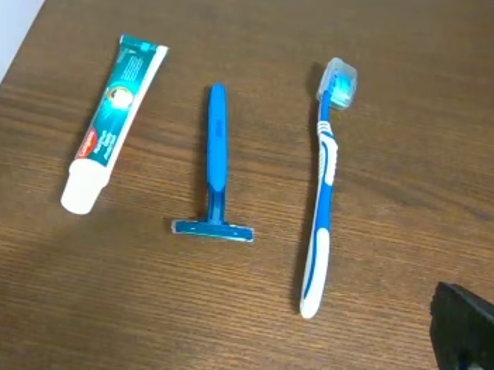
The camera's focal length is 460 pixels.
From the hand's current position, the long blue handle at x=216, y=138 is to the right.
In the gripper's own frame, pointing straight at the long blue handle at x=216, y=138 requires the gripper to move down.
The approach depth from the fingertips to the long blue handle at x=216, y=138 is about 17.6 cm.
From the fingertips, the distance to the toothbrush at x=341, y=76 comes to 26.6 cm.
